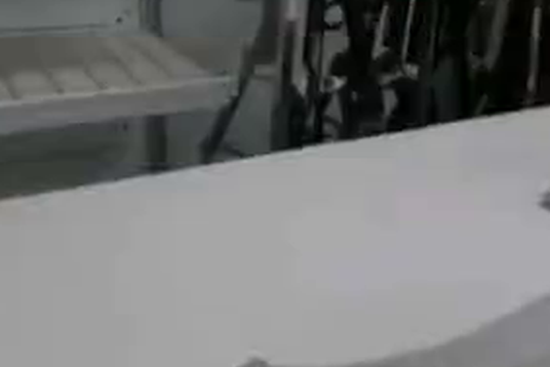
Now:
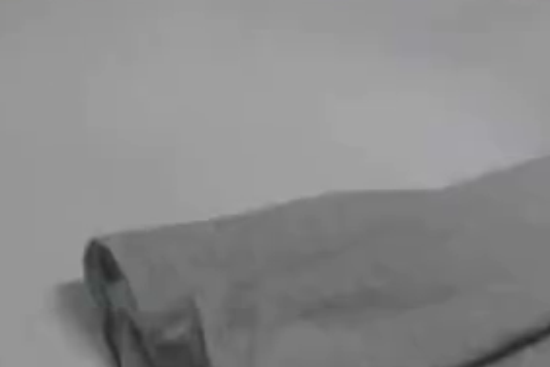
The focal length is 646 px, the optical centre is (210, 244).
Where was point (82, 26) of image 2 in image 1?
[210, 310]
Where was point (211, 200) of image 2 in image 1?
out of view
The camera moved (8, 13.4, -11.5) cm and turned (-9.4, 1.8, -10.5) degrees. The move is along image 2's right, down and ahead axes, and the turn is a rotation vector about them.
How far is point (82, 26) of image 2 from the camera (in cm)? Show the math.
Match in image 1: (210, 310)
Lens distortion: small
Without the rotation = (210, 310) rotated by (9.4, -1.8, 10.5) degrees = (187, 201)
Parallax in y = 201 - 26 = 175 px
Pixels from centre = 201 - 244 = -43 px
Depth = (focal length · move down - pixels from centre · move ahead) / parallax = (646 · 13.4 - (-43) · (-11.5)) / 175 = (8656.4 - 494.5) / 175 = 8161.9 / 175 = 46.6 cm
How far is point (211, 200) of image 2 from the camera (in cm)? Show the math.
Match in image 1: out of view, so can't triangulate
Estimated depth ≈ 33.2 cm
